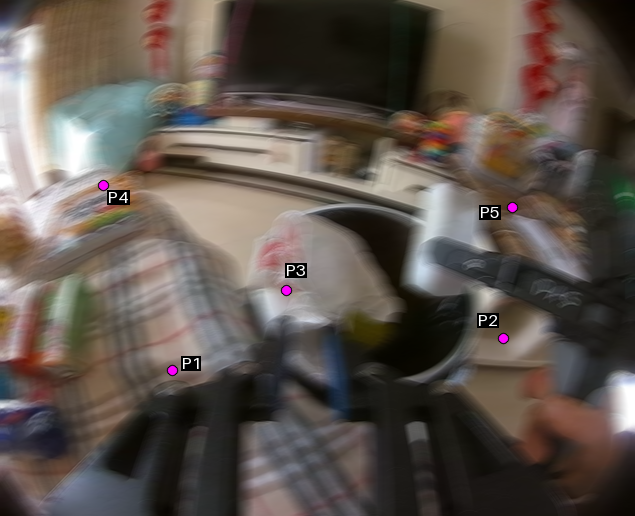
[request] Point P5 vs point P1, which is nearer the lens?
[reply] Point P1.
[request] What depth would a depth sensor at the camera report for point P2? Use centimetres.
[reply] Estimated at 59.2 centimeters.
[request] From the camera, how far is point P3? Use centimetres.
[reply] Depth: 12.3 centimeters.
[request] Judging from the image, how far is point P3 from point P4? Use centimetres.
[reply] Close to 39.1 centimeters.
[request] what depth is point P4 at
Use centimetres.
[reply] About 28.8 centimeters from the camera.
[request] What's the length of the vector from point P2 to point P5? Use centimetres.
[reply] Roughly 43.0 centimeters.
